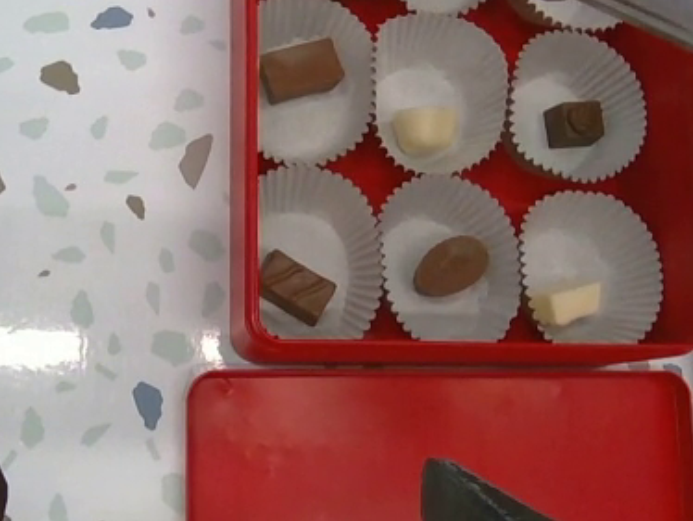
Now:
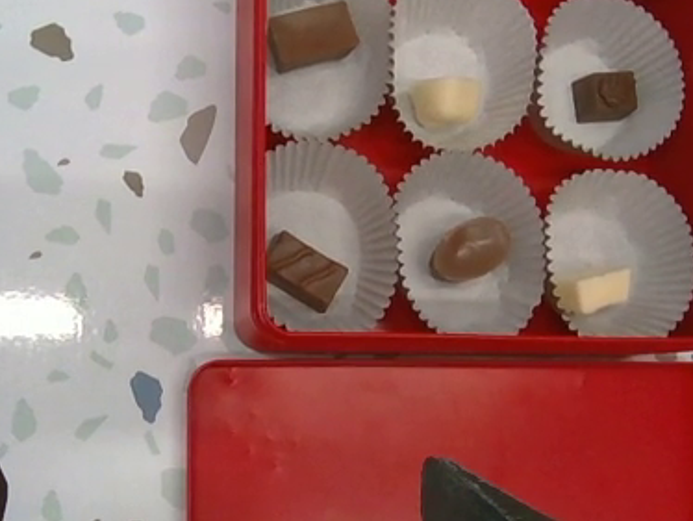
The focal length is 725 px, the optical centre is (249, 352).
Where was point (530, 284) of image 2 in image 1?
[508, 298]
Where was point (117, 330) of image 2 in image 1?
[120, 343]
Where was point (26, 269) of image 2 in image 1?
[35, 287]
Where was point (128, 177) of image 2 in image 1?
[131, 200]
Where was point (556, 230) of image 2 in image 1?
[530, 247]
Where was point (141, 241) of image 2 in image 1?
[143, 260]
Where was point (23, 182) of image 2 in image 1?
[32, 206]
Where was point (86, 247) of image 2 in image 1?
[91, 266]
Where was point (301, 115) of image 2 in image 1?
[291, 143]
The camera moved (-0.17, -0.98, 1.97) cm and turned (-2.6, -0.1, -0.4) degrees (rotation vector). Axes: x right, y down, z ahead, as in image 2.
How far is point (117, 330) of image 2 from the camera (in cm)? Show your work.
Match in image 1: (120, 343)
Lens distortion: small
Without the rotation = (120, 343) rotated by (2.6, 0.1, 0.4) degrees = (121, 309)
Parallax in y = 309 − 330 = -21 px
Pixels from centre = 309 − 352 = -43 px
Depth = (focal length × move down − pixels from centre × move ahead) ÷ parallax = (725 × (-0.98) − (-43) × 1.97) ÷ (-21) = (-710.5 − (-84.71)) ÷ (-21) = -625.79 ÷ (-21) = 29.8 cm
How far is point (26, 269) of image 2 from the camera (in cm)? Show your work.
Match in image 1: (35, 287)
Lens distortion: small
Without the rotation = (35, 287) rotated by (2.6, 0.1, 0.4) degrees = (36, 252)
Parallax in y = 252 − 269 = -17 px
Pixels from centre = 252 − 352 = -100 px
Depth = (focal length × move down − pixels from centre × move ahead) ÷ parallax = (725 × (-0.98) − (-100) × 1.97) ÷ (-17) = (-710.5 − (-197)) ÷ (-17) = -513.5 ÷ (-17) = 30.2 cm
